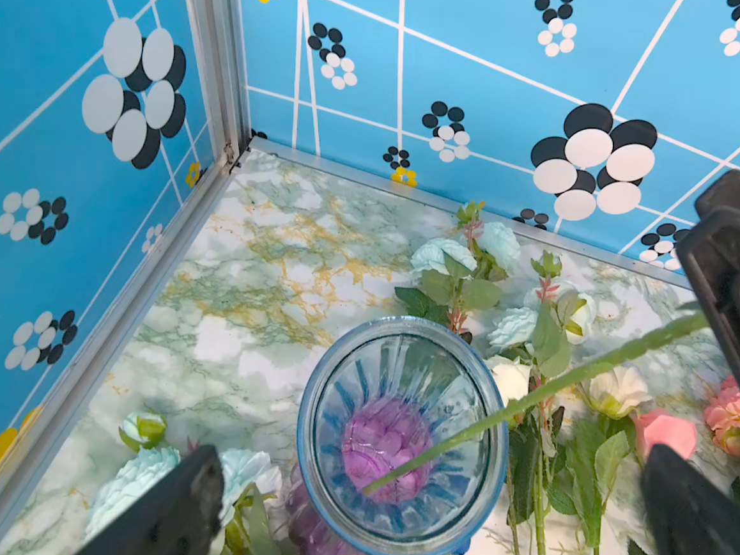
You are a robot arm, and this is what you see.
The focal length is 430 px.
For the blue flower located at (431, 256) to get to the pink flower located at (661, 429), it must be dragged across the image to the right.
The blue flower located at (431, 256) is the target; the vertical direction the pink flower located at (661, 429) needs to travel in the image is up.
